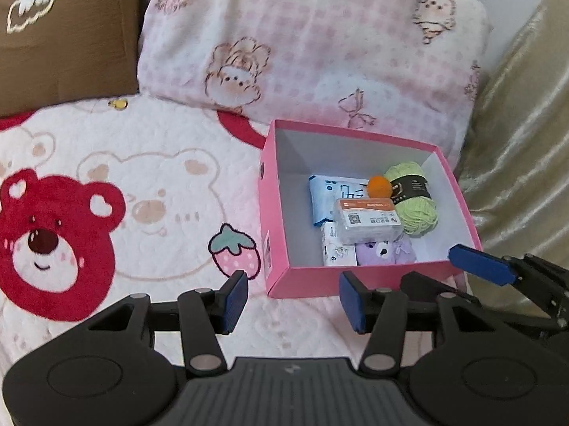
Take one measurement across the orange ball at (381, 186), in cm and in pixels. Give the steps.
Real span ≈ 3.9 cm
Endpoints: (366, 186), (391, 186)
Span in the image = 391 - 366 = 25 px
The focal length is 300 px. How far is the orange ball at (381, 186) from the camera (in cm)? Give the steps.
Distance from the camera = focal length × real span / span in the image = 300 × 3.9 / 25 = 46.8 cm
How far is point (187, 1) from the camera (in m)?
0.36
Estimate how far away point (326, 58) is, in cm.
43.7
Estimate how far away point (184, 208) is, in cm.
39.1
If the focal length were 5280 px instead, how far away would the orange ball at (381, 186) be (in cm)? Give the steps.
Distance from the camera = focal length × real span / span in the image = 5280 × 3.9 / 25 = 823.7 cm
